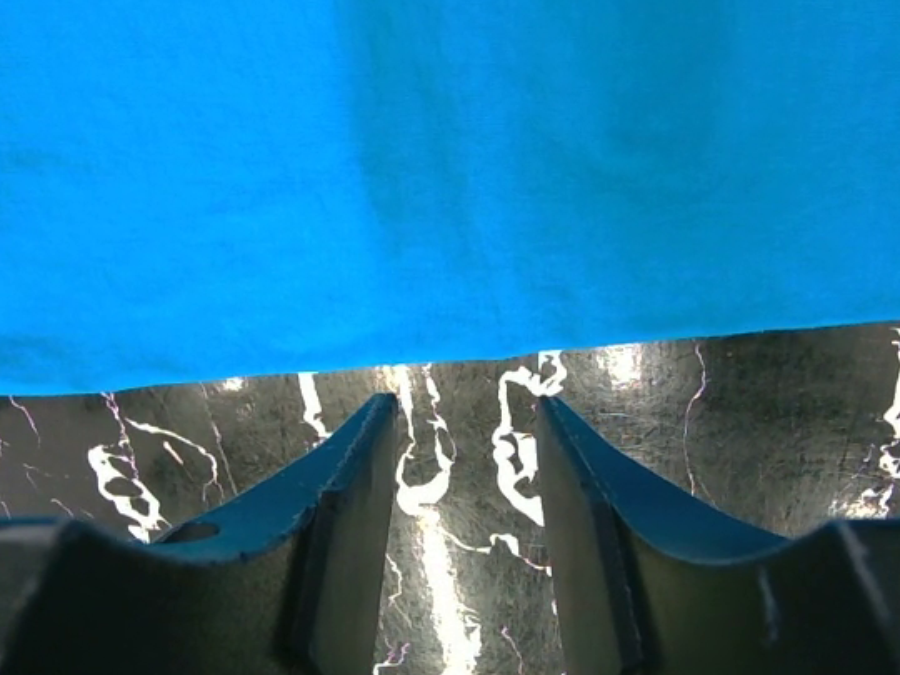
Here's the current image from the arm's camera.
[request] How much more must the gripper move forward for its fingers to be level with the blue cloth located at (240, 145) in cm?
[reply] 8 centimeters.
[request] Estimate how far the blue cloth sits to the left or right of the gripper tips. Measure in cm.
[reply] Left 6 centimeters.
